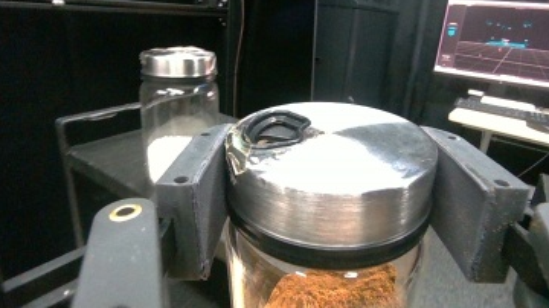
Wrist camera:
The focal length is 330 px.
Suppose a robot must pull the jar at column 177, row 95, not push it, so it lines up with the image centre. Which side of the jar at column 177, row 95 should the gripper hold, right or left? right
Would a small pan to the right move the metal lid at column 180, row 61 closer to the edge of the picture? yes
